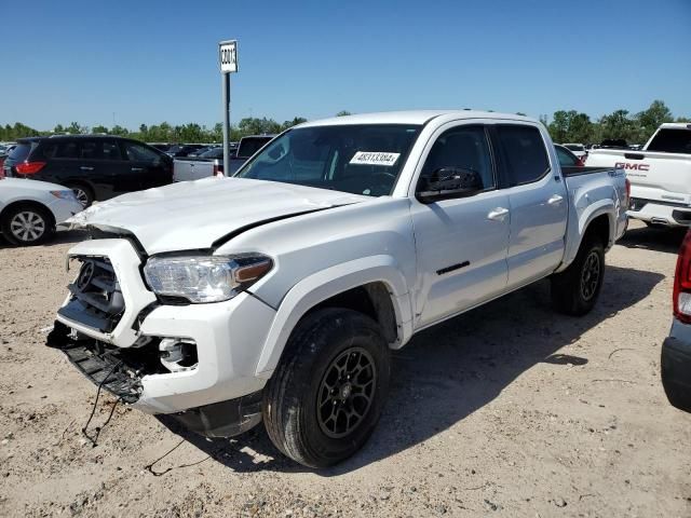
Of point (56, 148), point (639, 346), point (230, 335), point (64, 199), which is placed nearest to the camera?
point (230, 335)

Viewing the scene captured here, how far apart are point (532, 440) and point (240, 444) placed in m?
1.70

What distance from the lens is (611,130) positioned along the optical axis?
1735 inches

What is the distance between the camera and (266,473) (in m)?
2.88

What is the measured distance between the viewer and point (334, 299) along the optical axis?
9.87 ft

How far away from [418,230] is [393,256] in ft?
0.93

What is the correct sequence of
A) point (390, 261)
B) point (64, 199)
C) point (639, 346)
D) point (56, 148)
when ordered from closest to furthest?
1. point (390, 261)
2. point (639, 346)
3. point (64, 199)
4. point (56, 148)

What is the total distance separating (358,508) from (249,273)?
1.24m

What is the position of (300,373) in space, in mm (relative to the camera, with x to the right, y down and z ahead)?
(-210, 540, 2566)

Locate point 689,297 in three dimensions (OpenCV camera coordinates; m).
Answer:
(1.70, 0.19, 2.70)

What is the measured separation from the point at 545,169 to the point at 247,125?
2342 inches

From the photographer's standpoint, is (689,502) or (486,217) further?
(486,217)

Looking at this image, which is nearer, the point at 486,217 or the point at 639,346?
the point at 486,217

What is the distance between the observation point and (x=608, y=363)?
4305 mm

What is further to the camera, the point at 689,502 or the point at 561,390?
the point at 561,390

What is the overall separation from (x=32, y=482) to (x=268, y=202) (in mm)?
1862

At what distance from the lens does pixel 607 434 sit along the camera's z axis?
3.28 metres

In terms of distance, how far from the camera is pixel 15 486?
8.94 feet

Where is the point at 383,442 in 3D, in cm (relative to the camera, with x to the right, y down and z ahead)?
(22, 106, 316)

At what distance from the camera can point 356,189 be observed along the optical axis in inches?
132

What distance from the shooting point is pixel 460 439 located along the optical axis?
3.20 metres

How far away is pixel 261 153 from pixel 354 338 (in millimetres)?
2124

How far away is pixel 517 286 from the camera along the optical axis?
4305 mm
